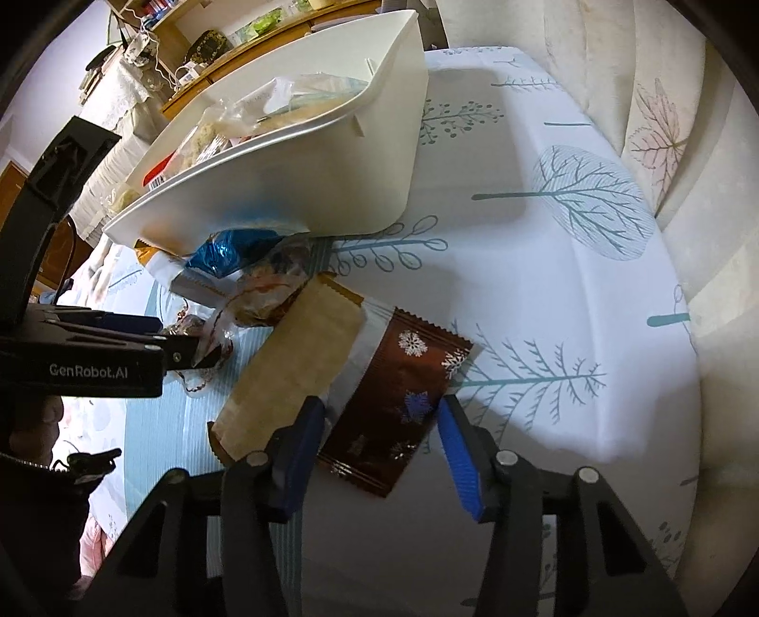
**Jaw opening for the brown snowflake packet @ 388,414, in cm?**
Approximately 3.9 cm.

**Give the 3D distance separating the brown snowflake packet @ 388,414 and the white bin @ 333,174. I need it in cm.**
Approximately 11.3 cm.

